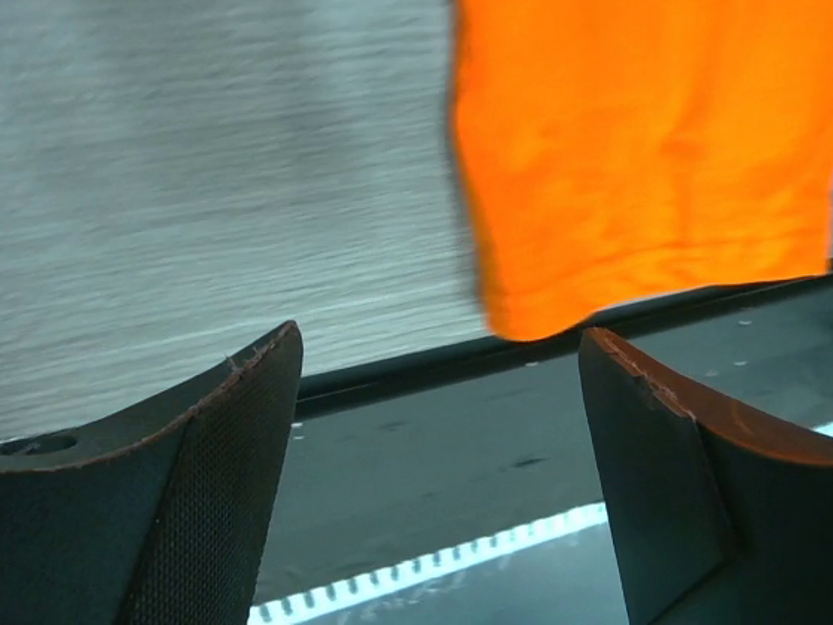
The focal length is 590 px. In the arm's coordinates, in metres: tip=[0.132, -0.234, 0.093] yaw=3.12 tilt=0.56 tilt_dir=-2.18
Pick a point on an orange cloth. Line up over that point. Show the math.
Orange cloth: at (659, 70)
Spot straight below the gripper: (375, 235)
Error right in the picture ≈ 0.112 m
Error up in the picture ≈ 0.057 m
Picture right, in the arm's axes = (cos(yaw), sin(yaw)) = (cos(3.12), sin(3.12)) = (-1.000, 0.022)
Picture up, in the arm's axes = (-sin(yaw), cos(yaw)) = (-0.022, -1.000)
Move = error right × picture right + error up × picture up = 0.112 × (-1.000, 0.022) + 0.057 × (-0.022, -1.000) = (-0.113, -0.055) m
New position = tip + move = (0.132, -0.234) + (-0.113, -0.055) = (0.019, -0.289) m
Distance to move = √((-0.113)² + (-0.055)²) = 0.126 m
Lined up before the move (within 0.02 m)? 0.126 ≥ 0.02, so no
